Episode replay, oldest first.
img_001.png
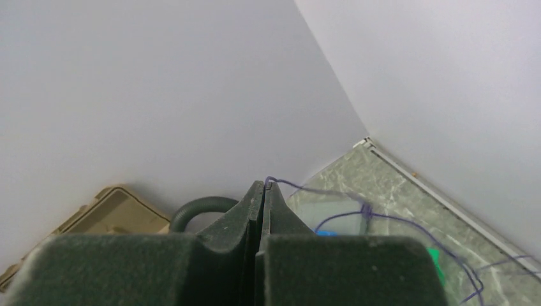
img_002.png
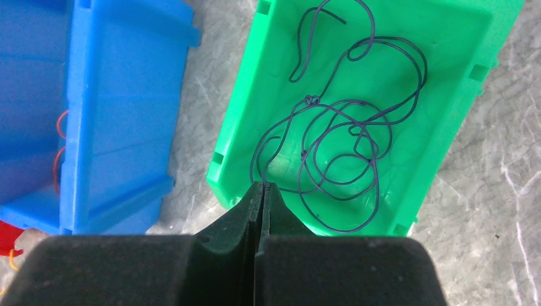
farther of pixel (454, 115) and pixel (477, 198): pixel (477, 198)
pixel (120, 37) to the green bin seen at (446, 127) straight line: 18.3 cm
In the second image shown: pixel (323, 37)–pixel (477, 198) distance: 17.4 cm
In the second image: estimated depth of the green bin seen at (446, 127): 13.8 cm
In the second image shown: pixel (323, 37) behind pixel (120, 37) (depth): 5.4 cm
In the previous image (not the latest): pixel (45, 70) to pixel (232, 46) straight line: 39.7 cm
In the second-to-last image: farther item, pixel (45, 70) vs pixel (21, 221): pixel (21, 221)
